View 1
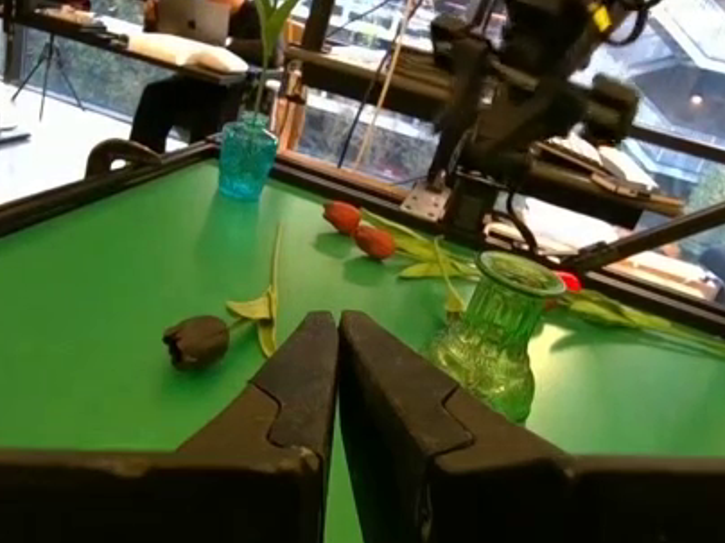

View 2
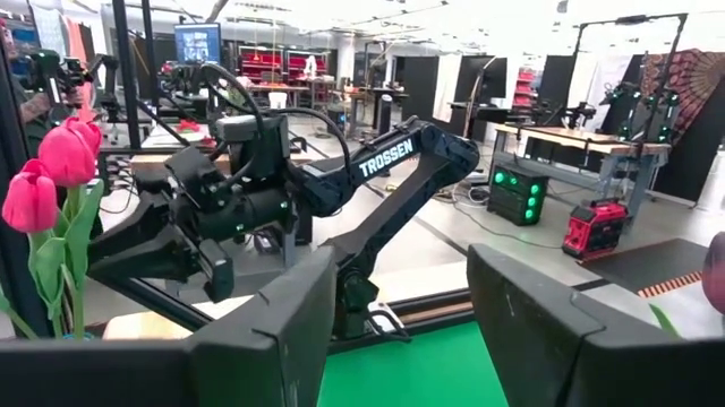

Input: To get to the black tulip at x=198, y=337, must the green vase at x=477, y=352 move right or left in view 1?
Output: left
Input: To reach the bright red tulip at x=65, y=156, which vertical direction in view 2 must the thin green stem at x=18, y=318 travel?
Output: up
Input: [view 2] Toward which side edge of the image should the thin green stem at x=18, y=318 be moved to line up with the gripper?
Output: right
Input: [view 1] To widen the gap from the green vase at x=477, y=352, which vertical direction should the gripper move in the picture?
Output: up
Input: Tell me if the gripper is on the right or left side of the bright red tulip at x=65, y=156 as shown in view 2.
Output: right
